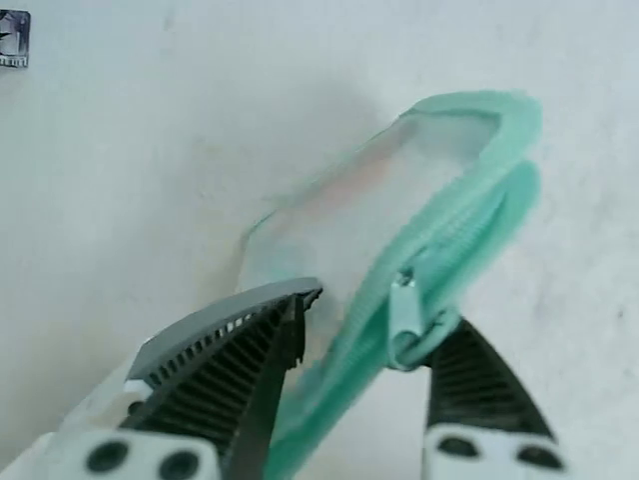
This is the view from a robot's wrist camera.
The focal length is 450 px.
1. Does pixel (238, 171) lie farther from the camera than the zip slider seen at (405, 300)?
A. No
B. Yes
B
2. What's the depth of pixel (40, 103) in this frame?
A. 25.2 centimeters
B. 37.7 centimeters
B
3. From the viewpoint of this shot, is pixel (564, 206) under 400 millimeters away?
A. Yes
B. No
A
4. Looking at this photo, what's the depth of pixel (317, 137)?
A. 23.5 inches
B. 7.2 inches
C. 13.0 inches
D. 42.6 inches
C
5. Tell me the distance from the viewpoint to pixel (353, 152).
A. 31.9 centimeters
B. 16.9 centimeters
A
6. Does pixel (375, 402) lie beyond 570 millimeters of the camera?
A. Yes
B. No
B
